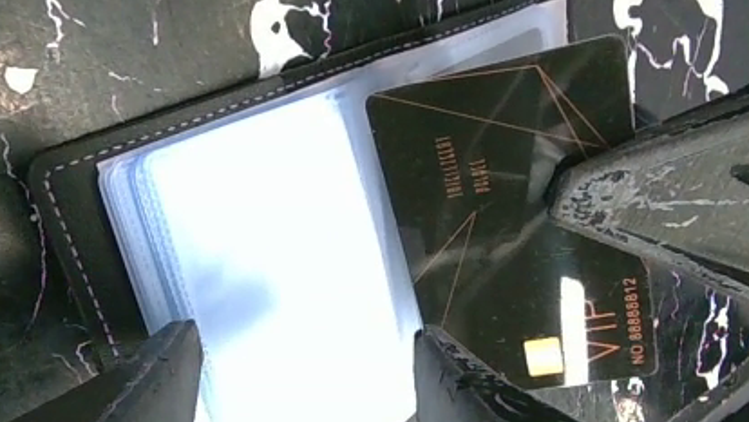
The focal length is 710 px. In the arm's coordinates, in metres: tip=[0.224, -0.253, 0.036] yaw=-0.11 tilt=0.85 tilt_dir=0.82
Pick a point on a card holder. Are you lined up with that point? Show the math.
Card holder: pixel (111, 189)
Going straight down, the gripper lands at: (266, 321)
Gap right in the picture ≈ -0.034 m
Gap up in the picture ≈ 0.032 m
Picture right, in the arm's axes = (cos(yaw), sin(yaw)) = (cos(-0.11), sin(-0.11)) = (0.994, -0.110)
Picture up, in the arm's axes = (-sin(yaw), cos(yaw)) = (0.110, 0.994)
Move = gap right × picture right + gap up × picture up = -0.034 × (0.994, -0.110) + 0.032 × (0.110, 0.994) = (-0.030, 0.036) m
New position = tip + move = (0.224, -0.253) + (-0.030, 0.036) = (0.194, -0.217) m
Distance to move = √((-0.030)² + 0.036²) = 0.047 m
Lined up (within 0.02 m)? 0.047 ≥ 0.02, so no
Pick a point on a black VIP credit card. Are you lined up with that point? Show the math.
Black VIP credit card: pixel (545, 301)
Going straight down, the gripper lands at: (266, 321)
Gap right in the picture ≈ 0.057 m
Gap up in the picture ≈ 0.003 m
Picture right, in the arm's axes = (cos(yaw), sin(yaw)) = (cos(-0.11), sin(-0.11)) = (0.994, -0.110)
Picture up, in the arm's axes = (-sin(yaw), cos(yaw)) = (0.110, 0.994)
Move = gap right × picture right + gap up × picture up = 0.057 × (0.994, -0.110) + 0.003 × (0.110, 0.994) = (0.057, -0.003) m
New position = tip + move = (0.224, -0.253) + (0.057, -0.003) = (0.281, -0.256) m
Distance to move = √(0.057² + (-0.003)²) = 0.057 m
Lined up (within 0.02 m)? 0.057 ≥ 0.02, so no
